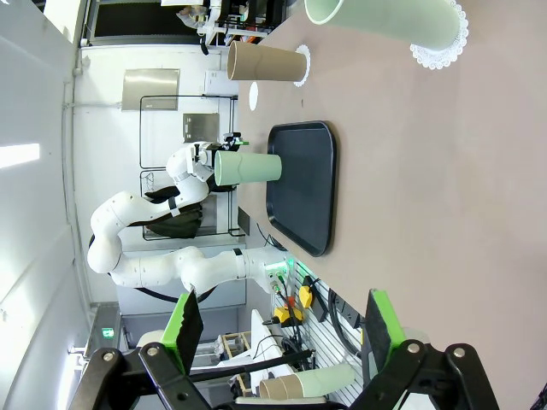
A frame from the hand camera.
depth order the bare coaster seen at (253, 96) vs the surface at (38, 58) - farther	The surface at (38, 58)
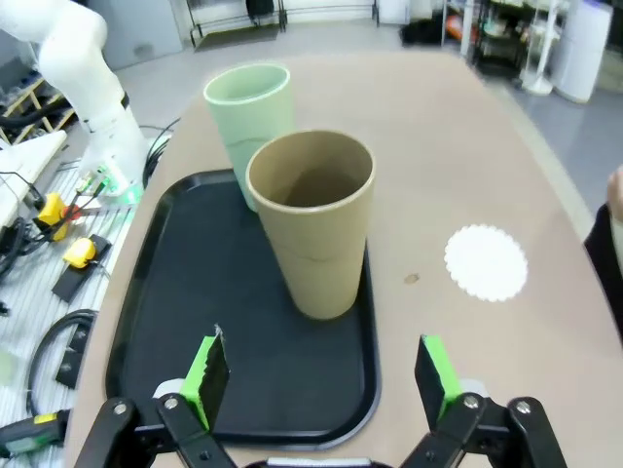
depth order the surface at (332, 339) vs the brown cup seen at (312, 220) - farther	The surface at (332, 339)
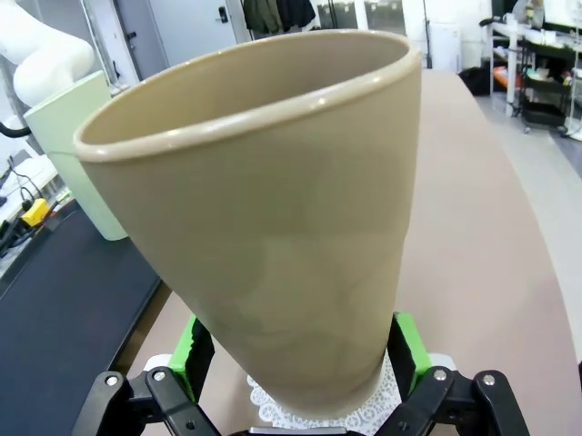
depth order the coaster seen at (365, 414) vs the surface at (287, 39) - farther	The coaster seen at (365, 414)
